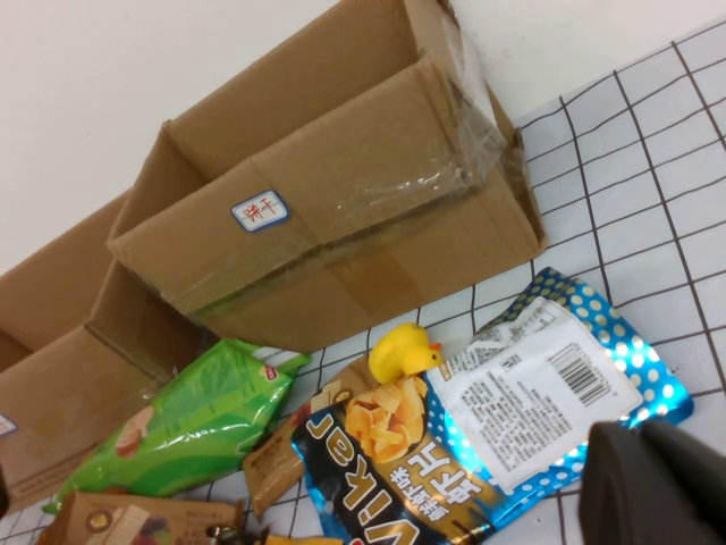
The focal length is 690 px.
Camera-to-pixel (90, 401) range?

Roughly 60.2 cm

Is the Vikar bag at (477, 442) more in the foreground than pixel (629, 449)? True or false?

False

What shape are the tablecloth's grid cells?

roughly square

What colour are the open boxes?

cardboard brown

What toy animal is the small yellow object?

duck

